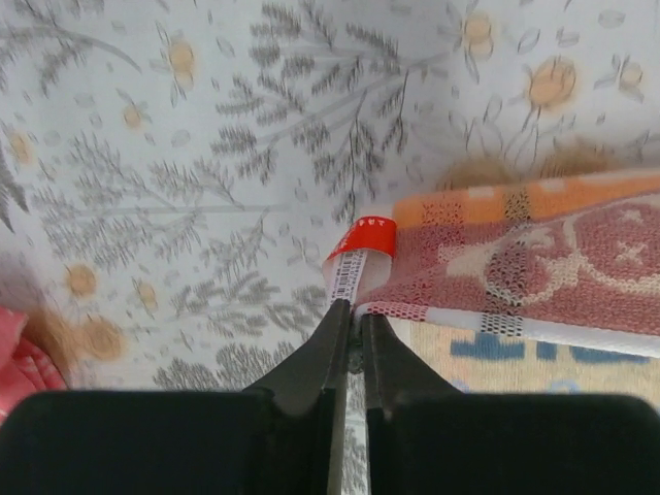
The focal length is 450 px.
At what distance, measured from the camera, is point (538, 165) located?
18.5cm

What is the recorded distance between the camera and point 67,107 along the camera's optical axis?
24.7cm

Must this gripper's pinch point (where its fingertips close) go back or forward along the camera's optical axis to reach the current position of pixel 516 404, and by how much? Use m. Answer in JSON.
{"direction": "back", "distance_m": 0.116}

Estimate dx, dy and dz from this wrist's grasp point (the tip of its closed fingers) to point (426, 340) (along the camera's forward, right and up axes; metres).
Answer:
(0.060, 0.037, -0.024)

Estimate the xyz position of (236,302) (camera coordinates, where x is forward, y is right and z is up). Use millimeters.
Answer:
(248, -51, -30)

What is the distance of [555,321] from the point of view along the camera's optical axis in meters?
0.120

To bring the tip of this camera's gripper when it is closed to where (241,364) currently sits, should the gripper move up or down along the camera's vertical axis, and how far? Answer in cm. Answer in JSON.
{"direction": "down", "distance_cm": 4.6}

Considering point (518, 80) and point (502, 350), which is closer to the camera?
point (518, 80)

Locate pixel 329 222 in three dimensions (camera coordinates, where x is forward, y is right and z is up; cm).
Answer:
(22.0, 0.0, 1.2)

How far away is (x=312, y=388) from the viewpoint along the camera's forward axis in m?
0.078

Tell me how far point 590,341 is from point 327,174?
137 millimetres

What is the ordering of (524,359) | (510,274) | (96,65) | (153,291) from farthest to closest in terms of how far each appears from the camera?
(153,291) > (96,65) > (524,359) > (510,274)

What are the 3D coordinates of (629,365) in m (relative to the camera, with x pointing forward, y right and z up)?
(0.188, 0.135, -0.053)

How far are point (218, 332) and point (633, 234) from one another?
20.9cm

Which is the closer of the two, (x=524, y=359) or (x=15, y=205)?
(x=524, y=359)

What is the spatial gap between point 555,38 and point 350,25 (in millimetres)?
85

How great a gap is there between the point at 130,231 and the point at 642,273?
9.58 inches

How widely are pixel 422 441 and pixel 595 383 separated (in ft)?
0.679

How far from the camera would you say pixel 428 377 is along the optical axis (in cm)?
8.2

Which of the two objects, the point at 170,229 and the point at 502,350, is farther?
the point at 170,229

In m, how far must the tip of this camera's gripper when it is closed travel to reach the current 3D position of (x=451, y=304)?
0.034

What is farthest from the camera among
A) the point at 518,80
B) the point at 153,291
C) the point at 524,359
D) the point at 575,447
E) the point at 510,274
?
the point at 153,291

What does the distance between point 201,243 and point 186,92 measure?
77 millimetres

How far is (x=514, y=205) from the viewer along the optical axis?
0.162m

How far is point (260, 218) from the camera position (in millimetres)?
231

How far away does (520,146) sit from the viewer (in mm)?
186

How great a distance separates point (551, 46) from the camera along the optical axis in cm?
17.3
